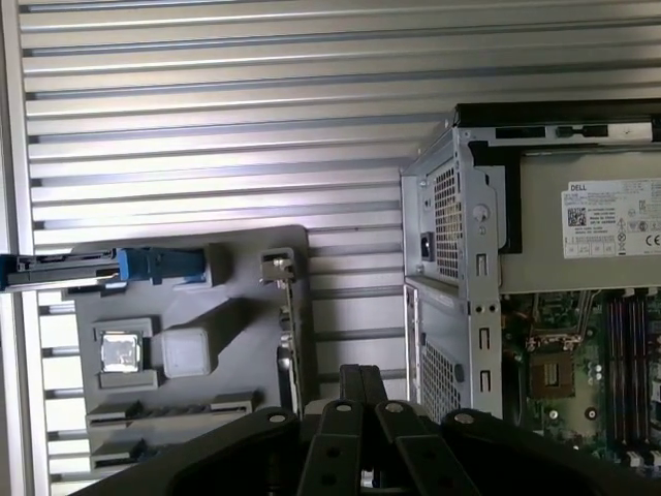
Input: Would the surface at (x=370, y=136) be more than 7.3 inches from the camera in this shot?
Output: Yes.
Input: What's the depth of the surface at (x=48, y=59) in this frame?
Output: The depth is 14.7 inches.
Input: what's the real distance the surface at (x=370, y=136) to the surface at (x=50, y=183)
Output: roughly 11.8 inches
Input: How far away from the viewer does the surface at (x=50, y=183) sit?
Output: The depth is 14.8 inches.
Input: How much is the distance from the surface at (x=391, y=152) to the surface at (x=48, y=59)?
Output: Around 13.0 inches, point to point.
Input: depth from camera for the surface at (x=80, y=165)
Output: 14.8 inches, roughly.
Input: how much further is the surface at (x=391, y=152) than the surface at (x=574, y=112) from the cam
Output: That's about 6.5 inches.
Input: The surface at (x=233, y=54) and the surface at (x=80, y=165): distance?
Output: Roughly 6.9 inches.
